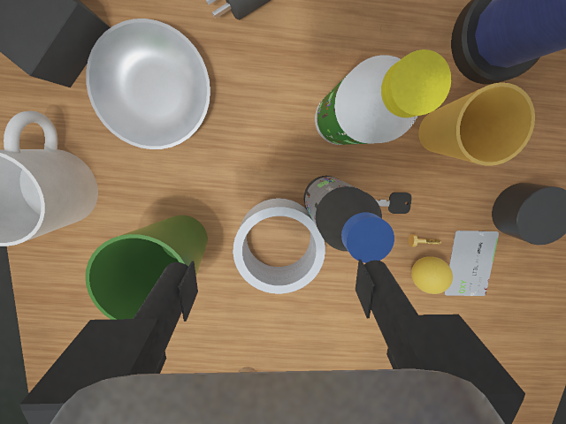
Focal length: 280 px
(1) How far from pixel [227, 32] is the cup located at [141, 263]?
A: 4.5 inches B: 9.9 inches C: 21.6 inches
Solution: B
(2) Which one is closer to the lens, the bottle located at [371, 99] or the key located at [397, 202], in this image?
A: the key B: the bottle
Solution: B
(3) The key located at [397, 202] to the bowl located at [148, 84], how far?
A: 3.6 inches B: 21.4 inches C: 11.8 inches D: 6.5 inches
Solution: C
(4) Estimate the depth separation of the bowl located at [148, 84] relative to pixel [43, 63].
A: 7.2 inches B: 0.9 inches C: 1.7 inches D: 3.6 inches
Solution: C
